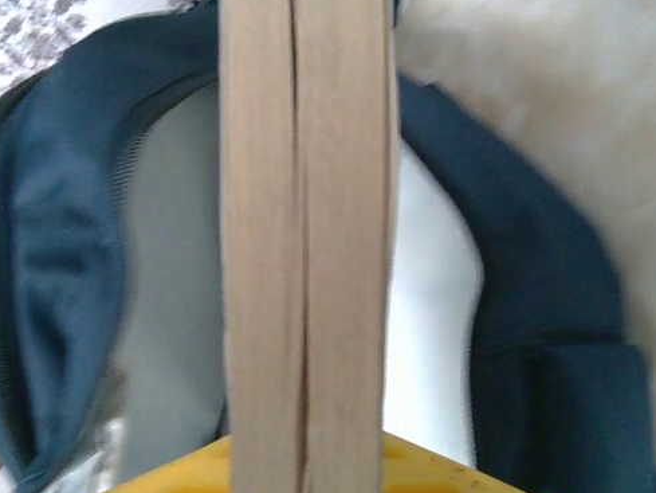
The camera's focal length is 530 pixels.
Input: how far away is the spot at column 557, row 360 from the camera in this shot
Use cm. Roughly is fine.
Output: 19 cm
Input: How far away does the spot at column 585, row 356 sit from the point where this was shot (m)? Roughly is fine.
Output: 0.19 m
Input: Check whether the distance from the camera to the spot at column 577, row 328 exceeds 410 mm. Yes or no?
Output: No
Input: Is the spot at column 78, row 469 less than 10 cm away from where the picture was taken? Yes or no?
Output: No
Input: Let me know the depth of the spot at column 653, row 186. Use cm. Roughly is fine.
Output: 18 cm
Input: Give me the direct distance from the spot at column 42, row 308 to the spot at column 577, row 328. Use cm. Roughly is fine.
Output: 19 cm
